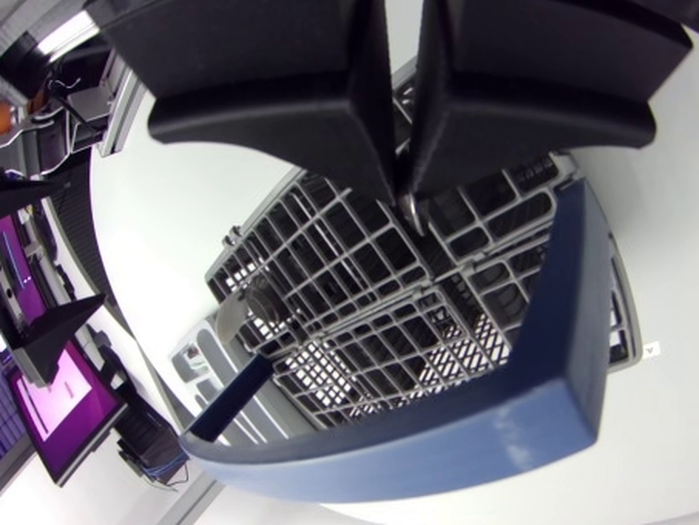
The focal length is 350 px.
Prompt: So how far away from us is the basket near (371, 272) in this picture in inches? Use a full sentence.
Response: The photo places the basket near (371, 272) at a depth of 6.2 inches.

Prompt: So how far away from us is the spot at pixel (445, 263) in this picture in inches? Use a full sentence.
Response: The spot at pixel (445, 263) lies at roughly 5.3 inches from the camera.

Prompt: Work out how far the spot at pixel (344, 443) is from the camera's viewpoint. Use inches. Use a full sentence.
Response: From the lens, the spot at pixel (344, 443) is about 2.1 inches away.

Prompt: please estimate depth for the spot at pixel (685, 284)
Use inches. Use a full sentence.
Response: The estimated depth of the spot at pixel (685, 284) from the camera is 6.5 inches.

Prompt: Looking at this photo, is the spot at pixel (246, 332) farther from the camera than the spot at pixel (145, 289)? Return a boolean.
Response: false

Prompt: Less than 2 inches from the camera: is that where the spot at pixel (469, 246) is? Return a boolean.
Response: false

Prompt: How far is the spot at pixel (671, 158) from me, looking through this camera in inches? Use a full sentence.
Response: In this image, the depth of the spot at pixel (671, 158) is roughly 5.6 inches.

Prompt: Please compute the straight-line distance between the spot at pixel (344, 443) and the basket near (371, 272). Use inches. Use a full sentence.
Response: The basket near (371, 272) lies at a distance from the spot at pixel (344, 443) of about 4.2 inches.

